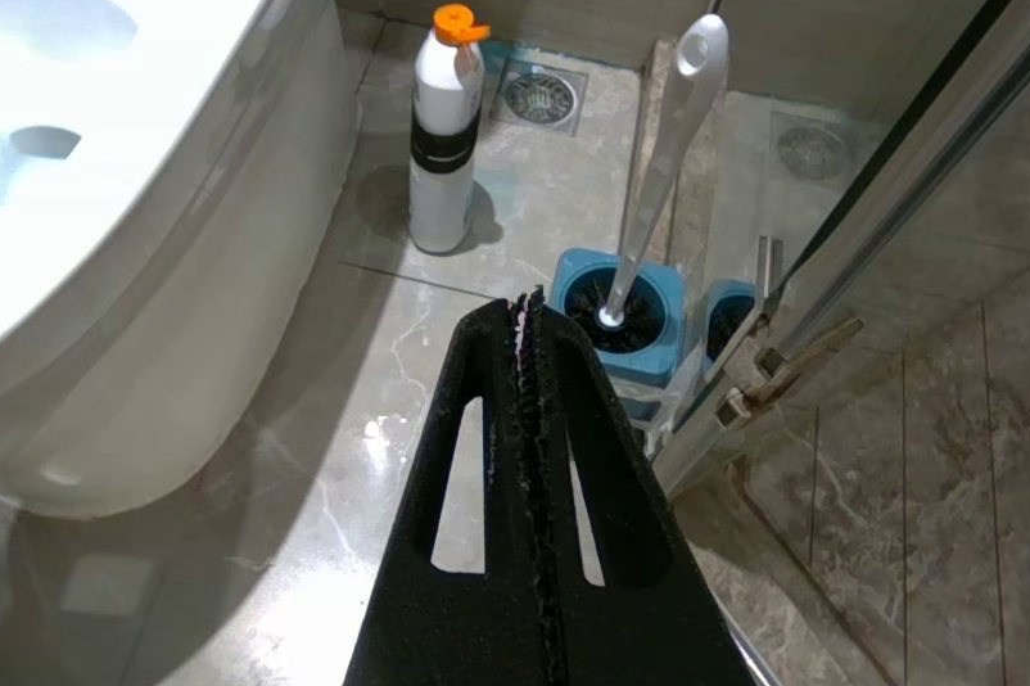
how wide would u say the white bottle is
Use centimeters.
Answer: 6
Distance of the orange cap from the lens? Use centimeters.
Answer: 64
Say how far the white bottle at x=450, y=71 is from the orange cap at x=456, y=19. Use centimeters.
Answer: 4
